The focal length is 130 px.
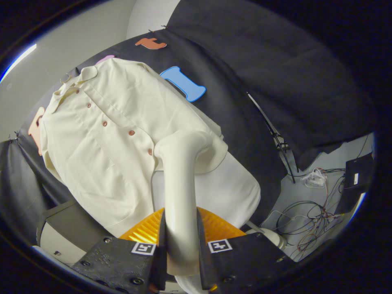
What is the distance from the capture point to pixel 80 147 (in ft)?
0.80

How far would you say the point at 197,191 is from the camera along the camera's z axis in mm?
270

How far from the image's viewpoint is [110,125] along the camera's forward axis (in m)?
0.27

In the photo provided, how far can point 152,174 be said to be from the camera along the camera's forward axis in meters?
0.27

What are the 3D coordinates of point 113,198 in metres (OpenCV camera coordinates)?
(-0.180, 0.131, 0.234)

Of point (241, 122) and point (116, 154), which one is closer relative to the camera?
point (116, 154)

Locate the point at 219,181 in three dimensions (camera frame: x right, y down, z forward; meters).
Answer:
(0.053, 0.085, 0.283)

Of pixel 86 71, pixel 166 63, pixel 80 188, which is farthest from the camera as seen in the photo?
pixel 166 63

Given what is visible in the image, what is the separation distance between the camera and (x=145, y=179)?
256mm

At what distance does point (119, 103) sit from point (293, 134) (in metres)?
0.95

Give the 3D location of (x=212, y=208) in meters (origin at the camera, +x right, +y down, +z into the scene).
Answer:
(0.040, 0.152, 0.264)

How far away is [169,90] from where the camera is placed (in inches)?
12.39

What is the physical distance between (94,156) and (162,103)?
223 millimetres

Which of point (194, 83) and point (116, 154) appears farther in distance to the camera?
point (194, 83)

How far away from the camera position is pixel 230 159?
0.30 meters

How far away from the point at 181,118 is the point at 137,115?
0.359 ft

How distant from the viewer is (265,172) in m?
0.83

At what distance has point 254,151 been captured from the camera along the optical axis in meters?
0.80

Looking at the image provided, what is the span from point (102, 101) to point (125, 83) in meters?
0.09

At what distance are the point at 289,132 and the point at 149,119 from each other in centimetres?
85.9

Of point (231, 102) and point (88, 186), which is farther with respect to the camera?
point (231, 102)

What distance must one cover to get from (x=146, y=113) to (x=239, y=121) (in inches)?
23.66

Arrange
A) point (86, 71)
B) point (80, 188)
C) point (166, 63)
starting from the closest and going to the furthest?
point (80, 188) < point (86, 71) < point (166, 63)
